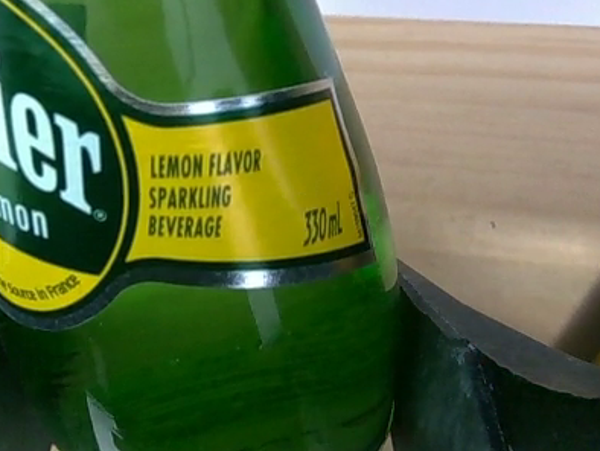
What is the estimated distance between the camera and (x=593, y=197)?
0.671ft

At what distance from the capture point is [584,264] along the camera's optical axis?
7.50 inches

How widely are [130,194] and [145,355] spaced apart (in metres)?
0.02

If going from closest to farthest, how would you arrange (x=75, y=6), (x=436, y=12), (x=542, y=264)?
(x=75, y=6)
(x=542, y=264)
(x=436, y=12)

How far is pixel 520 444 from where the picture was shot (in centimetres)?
7.0

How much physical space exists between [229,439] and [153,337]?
0.063 ft

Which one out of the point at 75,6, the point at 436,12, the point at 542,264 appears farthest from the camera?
the point at 436,12

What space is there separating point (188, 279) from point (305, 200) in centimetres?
1.7

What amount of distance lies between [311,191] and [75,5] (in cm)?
3.4

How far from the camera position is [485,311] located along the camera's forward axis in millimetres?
183

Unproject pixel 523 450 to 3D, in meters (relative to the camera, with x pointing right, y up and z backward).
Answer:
(0.024, -0.025, -0.069)

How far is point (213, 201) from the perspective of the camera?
69 mm

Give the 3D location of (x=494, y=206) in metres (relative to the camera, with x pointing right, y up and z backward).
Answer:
(0.064, 0.007, -0.205)

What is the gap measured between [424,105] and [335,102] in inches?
6.59

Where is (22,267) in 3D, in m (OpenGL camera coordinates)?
(-0.034, -0.005, -0.072)

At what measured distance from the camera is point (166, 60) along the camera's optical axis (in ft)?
0.20

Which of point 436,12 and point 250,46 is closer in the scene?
point 250,46

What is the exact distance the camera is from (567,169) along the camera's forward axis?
8.34 inches

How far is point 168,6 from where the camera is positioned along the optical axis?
6.1cm

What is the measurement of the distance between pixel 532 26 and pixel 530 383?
220mm

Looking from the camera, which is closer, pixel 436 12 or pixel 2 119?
pixel 2 119

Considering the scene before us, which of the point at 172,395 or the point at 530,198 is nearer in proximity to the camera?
the point at 172,395

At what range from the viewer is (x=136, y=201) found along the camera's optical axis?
0.220 ft
